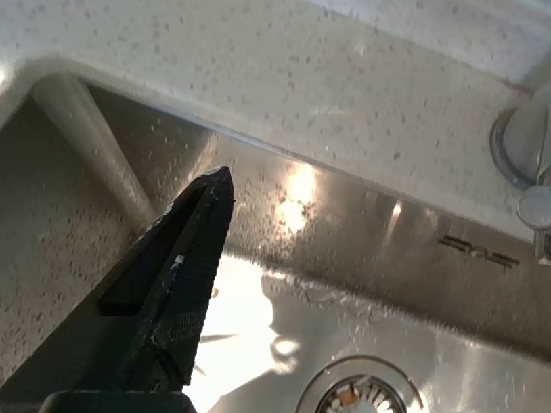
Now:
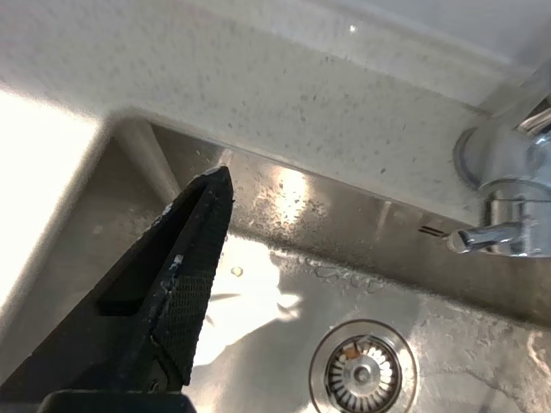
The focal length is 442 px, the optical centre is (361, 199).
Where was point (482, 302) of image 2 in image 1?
[508, 338]
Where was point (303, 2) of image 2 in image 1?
out of view
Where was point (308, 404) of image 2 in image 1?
out of view
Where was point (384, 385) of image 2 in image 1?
out of view
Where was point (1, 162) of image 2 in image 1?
out of view
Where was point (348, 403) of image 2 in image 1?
out of view
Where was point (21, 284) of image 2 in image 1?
out of view
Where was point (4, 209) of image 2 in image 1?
out of view
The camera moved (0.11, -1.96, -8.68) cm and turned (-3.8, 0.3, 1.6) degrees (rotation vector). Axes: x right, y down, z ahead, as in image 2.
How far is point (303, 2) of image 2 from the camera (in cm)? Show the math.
Same point in image 1: out of view, so can't triangulate
Depth by eye ≈ 30.8 cm
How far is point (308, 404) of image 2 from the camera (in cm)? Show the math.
Same point in image 1: out of view, so can't triangulate
Depth by eye ≈ 48.0 cm
